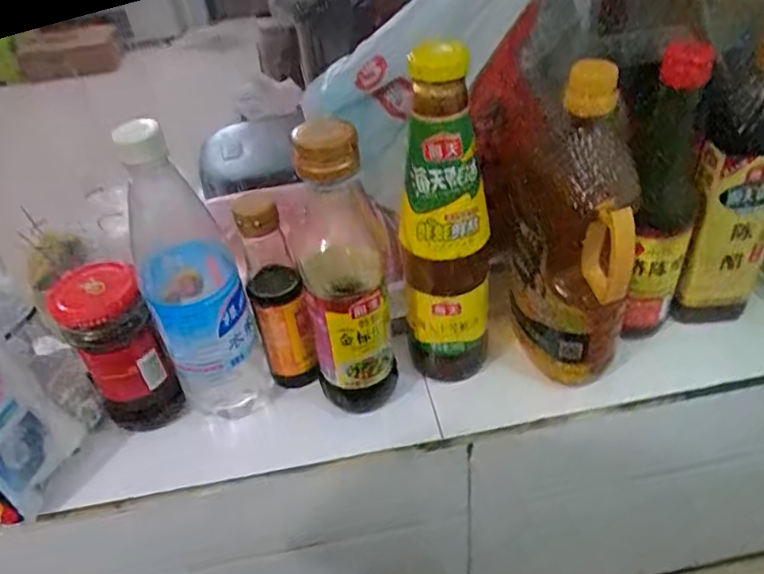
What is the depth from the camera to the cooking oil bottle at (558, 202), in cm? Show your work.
Edges: (582, 58), (562, 384)
Actual size parallel to the image plane: about 24.5 cm
Size in pixels = sqrt((582 - 562)^2 + (384 - 58)^2) = 327 px
Focal length: about 620 px
Distance from the camera = focal length * actual size / size in pixels = 620 * 24.5 / 327 = 46.5 cm
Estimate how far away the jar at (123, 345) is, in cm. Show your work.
Edges: (81, 266), (149, 430)
Actual size parallel to the image plane: about 13.9 cm
Size in pixels = sqrt((149 - 81)^2 + (430 - 266)^2) = 178 px
Distance from the camera = focal length * actual size / size in pixels = 620 * 13.9 / 178 = 48.4 cm
